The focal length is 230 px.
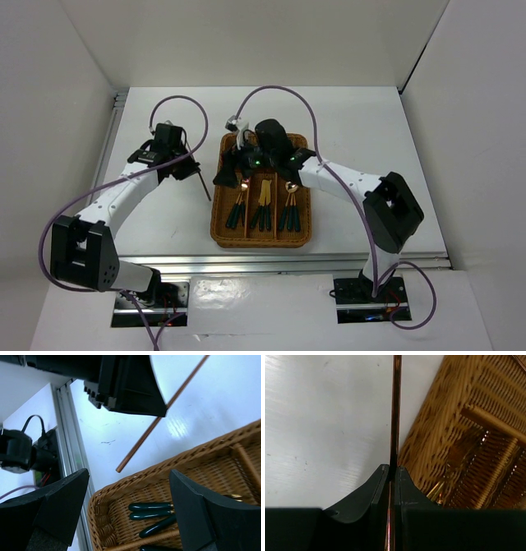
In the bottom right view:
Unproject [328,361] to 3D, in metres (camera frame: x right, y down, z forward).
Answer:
(-0.062, -0.085, 0.212)

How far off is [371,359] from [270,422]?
11.2cm

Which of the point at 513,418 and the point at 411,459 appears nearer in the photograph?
the point at 411,459

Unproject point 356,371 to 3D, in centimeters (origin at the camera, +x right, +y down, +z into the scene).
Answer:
(-3.8, -8.0, 22.4)

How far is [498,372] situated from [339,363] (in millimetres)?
193

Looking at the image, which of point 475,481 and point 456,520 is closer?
point 456,520

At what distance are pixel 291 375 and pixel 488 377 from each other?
0.220m

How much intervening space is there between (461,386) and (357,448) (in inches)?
4.93

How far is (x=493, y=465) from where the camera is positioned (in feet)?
0.889

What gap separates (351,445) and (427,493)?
0.119 meters

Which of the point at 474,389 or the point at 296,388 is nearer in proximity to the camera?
the point at 296,388

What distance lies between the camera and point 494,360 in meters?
0.270

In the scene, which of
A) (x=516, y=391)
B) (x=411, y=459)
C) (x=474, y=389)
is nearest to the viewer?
(x=411, y=459)

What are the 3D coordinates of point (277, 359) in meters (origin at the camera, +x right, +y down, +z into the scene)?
(-0.102, -0.080, 0.196)

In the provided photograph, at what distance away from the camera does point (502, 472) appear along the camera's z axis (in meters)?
0.345

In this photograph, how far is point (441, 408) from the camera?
22.3cm

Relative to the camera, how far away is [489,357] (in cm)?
26.4

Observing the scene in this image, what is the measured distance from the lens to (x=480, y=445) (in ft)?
0.972

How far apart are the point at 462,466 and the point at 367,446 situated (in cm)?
12.9

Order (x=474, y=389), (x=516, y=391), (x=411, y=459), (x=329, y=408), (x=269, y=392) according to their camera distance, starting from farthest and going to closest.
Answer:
(x=516, y=391) → (x=474, y=389) → (x=411, y=459) → (x=329, y=408) → (x=269, y=392)

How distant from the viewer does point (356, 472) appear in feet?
0.864

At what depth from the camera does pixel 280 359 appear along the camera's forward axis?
0.197m

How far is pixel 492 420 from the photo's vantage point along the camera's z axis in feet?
0.756
